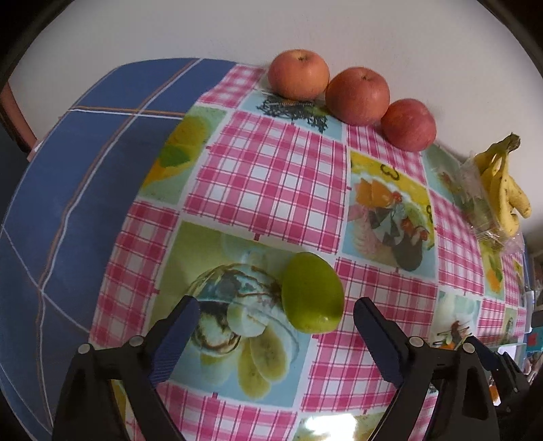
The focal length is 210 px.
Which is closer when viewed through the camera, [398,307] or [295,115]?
[398,307]

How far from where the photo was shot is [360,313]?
0.326 feet

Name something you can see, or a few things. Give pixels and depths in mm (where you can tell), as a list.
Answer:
- wall (237,30)
- blue cloth (85,169)
- desk (271,176): 166 mm
- green fruit (312,292): 113 mm

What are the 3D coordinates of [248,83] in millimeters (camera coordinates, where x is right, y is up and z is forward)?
(-34, 204, 218)

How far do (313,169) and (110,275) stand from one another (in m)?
0.19

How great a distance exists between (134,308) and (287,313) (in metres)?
0.11

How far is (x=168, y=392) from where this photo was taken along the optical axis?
0.10m

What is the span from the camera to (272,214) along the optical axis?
157 millimetres

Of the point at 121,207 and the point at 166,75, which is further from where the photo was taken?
the point at 166,75

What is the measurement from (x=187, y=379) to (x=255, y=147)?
19.6 centimetres

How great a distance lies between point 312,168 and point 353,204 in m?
0.05

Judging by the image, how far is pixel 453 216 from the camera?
8.05 inches

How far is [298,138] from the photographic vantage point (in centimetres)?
18.8

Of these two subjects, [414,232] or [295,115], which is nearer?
[414,232]

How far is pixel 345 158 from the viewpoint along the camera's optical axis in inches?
7.50

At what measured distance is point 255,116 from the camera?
18.9 centimetres

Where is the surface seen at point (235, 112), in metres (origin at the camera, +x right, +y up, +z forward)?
(-0.042, 0.132, 0.186)

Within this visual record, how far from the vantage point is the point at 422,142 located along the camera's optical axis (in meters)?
0.19
